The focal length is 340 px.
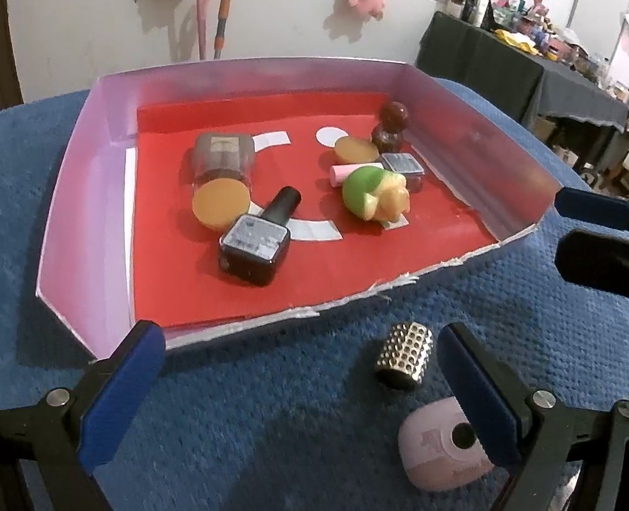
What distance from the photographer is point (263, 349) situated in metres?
0.171

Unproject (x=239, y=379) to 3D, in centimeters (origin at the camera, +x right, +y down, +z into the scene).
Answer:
(-3.6, 6.1, 15.8)

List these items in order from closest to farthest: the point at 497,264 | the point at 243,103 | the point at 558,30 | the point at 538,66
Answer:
the point at 497,264 → the point at 243,103 → the point at 538,66 → the point at 558,30

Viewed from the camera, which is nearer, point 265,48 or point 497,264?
point 497,264

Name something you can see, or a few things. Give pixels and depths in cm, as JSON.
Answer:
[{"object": "dark nail polish bottle", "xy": [257, 238], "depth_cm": 18.8}, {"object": "studded metal cylinder", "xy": [404, 356], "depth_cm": 15.7}, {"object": "dark cluttered table", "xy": [525, 73], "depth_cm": 95.7}, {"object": "orange lid", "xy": [221, 205], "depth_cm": 20.8}, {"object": "pink case", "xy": [443, 446], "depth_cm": 12.7}, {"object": "pink box", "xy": [78, 184], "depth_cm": 15.9}]

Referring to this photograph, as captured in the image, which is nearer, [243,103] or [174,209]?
[174,209]

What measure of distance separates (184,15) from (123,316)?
4.205 feet

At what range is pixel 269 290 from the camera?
7.54 inches

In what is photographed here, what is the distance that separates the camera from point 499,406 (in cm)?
7.1

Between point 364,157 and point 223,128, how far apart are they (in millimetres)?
132

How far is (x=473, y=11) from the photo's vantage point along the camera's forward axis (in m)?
1.169

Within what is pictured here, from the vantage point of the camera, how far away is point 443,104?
29.8cm

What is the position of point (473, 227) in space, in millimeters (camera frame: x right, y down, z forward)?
(126, -21, 253)

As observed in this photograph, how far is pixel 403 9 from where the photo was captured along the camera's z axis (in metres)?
1.226

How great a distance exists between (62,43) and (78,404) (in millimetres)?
1440

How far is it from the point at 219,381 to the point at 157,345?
62 millimetres

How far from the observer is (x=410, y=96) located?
336 mm

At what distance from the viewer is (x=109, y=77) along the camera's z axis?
218 mm
